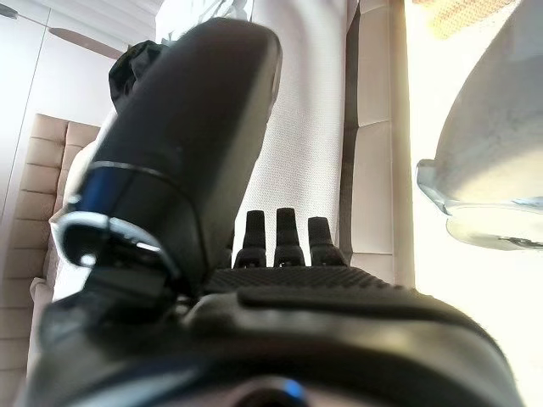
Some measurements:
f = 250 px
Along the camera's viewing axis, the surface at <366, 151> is 17.0 inches out.
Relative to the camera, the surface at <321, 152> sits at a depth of 16.5 inches.
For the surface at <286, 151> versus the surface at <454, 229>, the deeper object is the surface at <454, 229>.
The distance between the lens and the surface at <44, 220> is 76.3 inches.
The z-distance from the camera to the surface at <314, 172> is 16.2 inches.
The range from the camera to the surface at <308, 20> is 17.6 inches.
